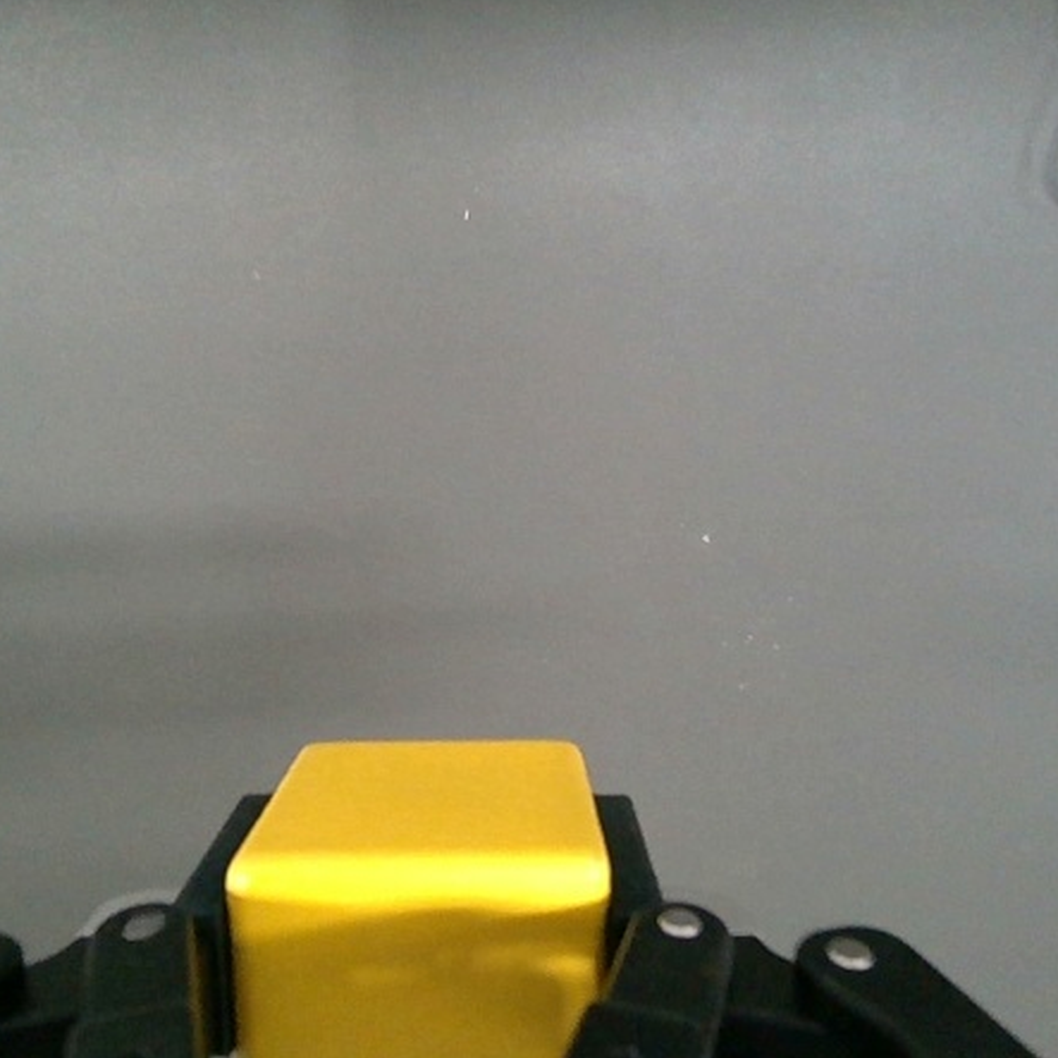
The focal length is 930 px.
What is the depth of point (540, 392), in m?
0.528
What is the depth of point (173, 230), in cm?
50.6
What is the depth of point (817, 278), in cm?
51.0
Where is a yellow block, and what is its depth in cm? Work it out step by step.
Location: (419, 882)
Edge pixels: (232, 919), (603, 919)
Size in pixels = 603 - 232 = 371 px
Actual size ~ 4.8 cm
Distance = focal length * actual size / size in pixels = 930 * 4.8 / 371 = 12.0 cm
